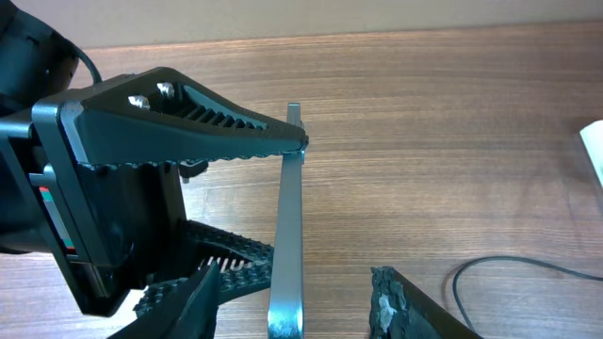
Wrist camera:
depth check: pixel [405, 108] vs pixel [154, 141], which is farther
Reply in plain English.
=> Out of pixel [405, 108] and pixel [154, 141], the one further from the camera is pixel [405, 108].
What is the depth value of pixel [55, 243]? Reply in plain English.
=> From where the picture was taken, pixel [55, 243] is about 12.7cm away.
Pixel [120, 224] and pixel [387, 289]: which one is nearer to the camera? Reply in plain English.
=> Of the two, pixel [120, 224] and pixel [387, 289], the one nearest the camera is pixel [387, 289].
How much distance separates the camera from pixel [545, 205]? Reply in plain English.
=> Relative to the camera, pixel [545, 205] sits at a depth of 39.7cm.
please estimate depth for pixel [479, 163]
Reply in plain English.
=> The picture puts pixel [479, 163] at a depth of 42.7cm.
